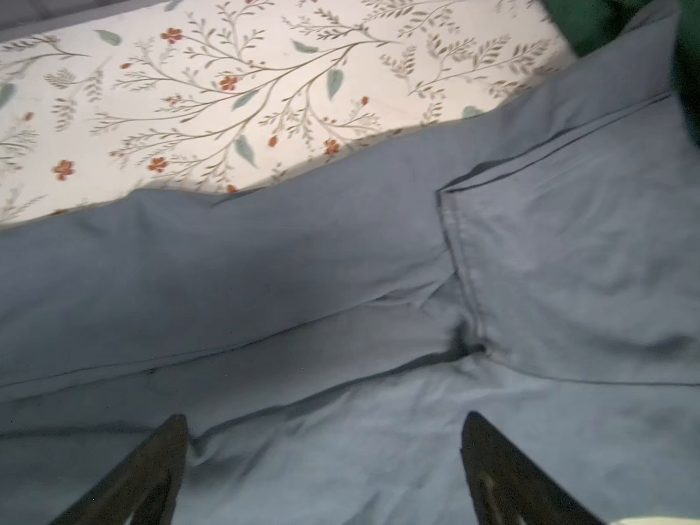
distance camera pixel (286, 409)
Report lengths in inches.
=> 7.1 in
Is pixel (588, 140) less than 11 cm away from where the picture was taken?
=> No
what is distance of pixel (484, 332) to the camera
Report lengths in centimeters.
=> 18.5 cm
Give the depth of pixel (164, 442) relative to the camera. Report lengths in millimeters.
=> 77 mm
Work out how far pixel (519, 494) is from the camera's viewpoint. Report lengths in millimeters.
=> 71 mm
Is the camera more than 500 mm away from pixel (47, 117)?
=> No
